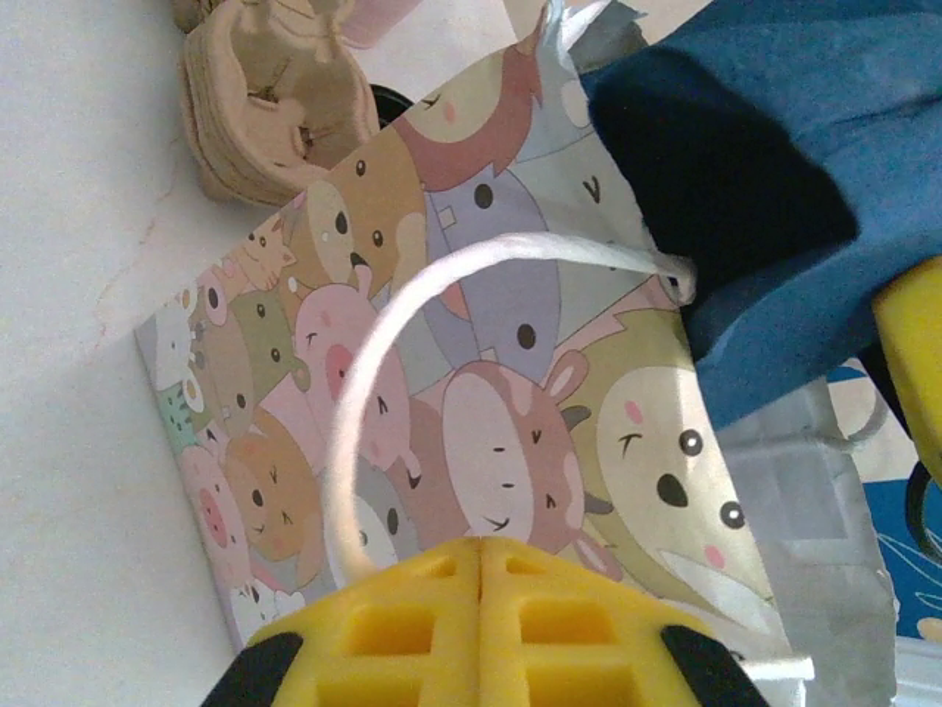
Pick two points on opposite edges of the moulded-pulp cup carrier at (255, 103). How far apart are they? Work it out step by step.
Real span ~ 11.0 cm
Edges: (183, 103), (374, 103)
Span in pixels = 374 - 183 = 191 px
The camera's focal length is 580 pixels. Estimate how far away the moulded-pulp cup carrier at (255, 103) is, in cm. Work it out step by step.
Distance = focal length * real span / span in pixels = 580 * 11.0 / 191 = 33.4 cm
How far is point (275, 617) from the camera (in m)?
0.252
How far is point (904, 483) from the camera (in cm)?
64.2
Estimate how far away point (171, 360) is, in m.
0.266
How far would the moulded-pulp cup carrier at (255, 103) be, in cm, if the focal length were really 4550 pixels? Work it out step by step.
Distance = focal length * real span / span in pixels = 4550 * 11.0 / 191 = 262.0 cm
